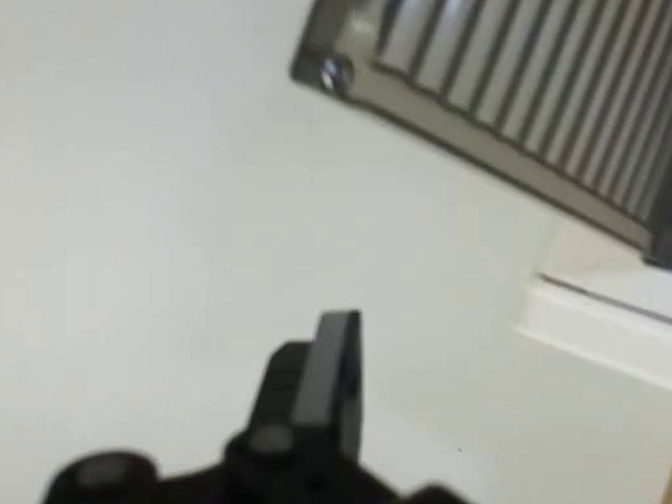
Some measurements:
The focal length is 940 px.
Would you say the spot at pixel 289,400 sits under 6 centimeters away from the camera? No.
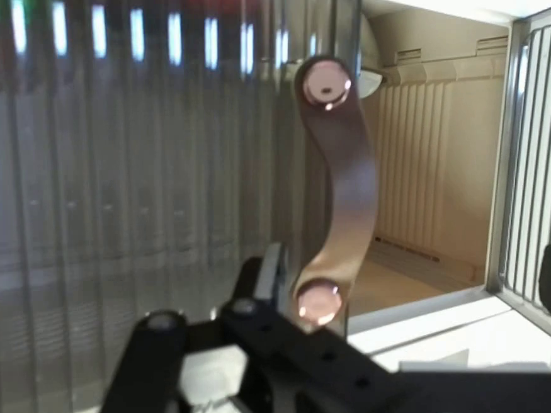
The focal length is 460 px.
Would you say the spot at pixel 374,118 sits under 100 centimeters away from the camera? Yes.
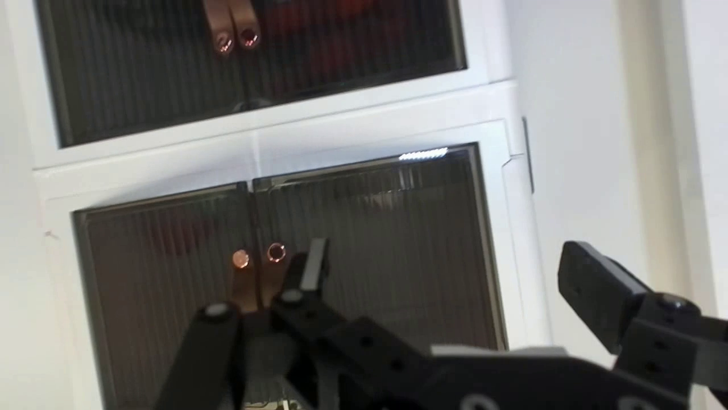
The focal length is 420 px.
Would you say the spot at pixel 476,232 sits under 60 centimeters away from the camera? Yes.
